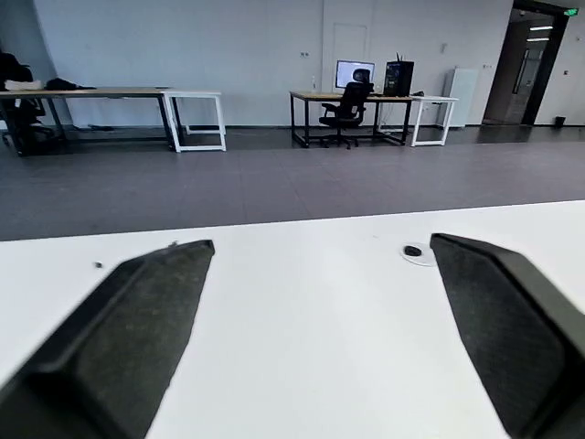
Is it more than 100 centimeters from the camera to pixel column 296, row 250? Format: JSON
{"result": false}

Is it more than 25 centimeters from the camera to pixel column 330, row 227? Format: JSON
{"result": true}

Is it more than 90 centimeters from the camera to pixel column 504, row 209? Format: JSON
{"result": false}

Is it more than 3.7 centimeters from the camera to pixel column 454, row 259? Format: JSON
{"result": true}

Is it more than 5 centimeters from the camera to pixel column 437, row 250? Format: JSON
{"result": true}

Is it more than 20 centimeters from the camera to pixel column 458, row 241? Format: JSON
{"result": false}

